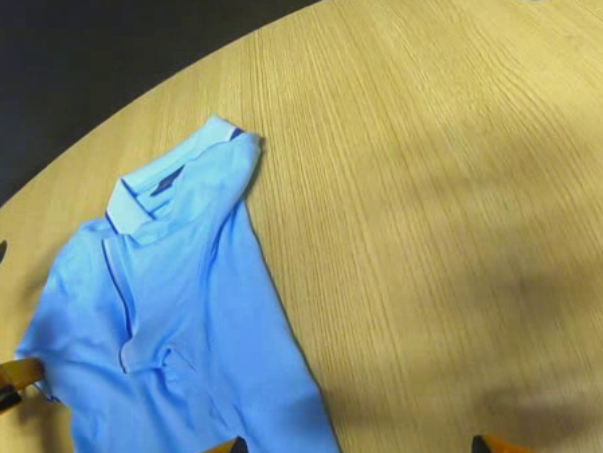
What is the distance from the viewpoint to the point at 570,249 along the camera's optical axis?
19.7 cm

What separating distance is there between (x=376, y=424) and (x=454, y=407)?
4.3 centimetres

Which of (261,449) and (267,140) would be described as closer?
(261,449)

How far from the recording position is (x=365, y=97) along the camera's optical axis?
33.9 cm

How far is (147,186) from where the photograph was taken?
42.3cm

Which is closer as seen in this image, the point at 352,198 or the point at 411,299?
the point at 411,299

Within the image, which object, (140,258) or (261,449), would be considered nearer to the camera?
(261,449)

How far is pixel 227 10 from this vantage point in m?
0.474

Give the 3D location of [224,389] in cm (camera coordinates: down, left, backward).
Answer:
(11.6, 5.1, -25.4)

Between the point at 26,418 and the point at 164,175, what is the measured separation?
1.137 feet

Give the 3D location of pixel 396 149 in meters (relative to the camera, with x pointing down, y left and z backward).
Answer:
(-0.062, -0.066, -0.292)

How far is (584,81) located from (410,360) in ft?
0.824

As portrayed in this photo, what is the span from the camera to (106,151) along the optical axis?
1.757 ft

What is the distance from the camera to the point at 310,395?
22.6 cm

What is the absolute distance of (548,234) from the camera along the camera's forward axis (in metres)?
0.208

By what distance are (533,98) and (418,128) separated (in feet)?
0.289

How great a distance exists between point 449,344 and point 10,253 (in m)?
0.652

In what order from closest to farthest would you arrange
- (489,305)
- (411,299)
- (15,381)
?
1. (489,305)
2. (411,299)
3. (15,381)

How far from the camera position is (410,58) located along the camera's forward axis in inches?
13.45

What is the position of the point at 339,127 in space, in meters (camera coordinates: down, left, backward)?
(-0.090, -0.029, -0.334)

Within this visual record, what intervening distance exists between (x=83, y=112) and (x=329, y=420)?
23.07 inches

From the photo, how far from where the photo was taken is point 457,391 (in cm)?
19.1

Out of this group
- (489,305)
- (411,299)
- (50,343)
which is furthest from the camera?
(50,343)
